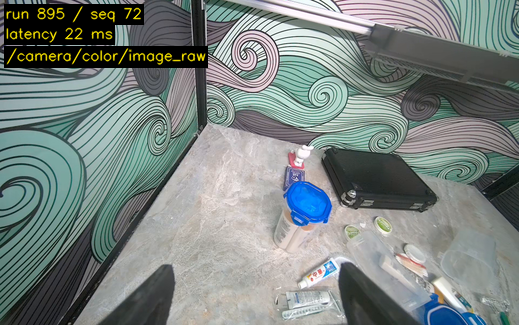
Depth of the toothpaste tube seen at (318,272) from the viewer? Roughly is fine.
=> 38 centimeters, roughly.
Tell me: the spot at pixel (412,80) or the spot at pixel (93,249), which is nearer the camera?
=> It's the spot at pixel (93,249).
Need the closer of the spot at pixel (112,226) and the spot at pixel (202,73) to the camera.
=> the spot at pixel (112,226)
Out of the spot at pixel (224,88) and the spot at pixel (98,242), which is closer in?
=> That would be the spot at pixel (98,242).
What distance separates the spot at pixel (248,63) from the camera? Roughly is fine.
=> The spot at pixel (248,63) sits about 60 centimeters away.
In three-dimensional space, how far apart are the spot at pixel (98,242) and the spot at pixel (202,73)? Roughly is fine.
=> approx 54 centimeters
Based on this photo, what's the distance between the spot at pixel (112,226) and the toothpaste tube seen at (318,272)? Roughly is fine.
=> About 45 centimeters, straight-line.
